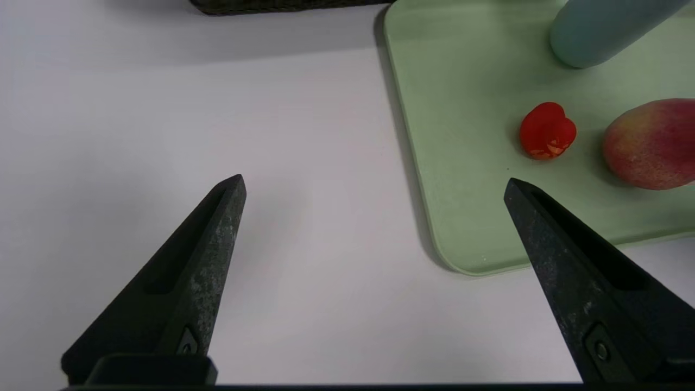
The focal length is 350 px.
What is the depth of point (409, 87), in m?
0.324
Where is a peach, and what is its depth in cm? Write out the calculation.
Position in the image: (650, 134)
Endpoints: (648, 102), (648, 188)
Span in pixels = 188 − 102 = 86 px
Actual span ≈ 7.1 cm
Distance from the camera = focal length × actual span / span in pixels = 350 × 7.1 / 86 = 28.9 cm
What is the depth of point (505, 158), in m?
0.317
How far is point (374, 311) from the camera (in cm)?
27.5
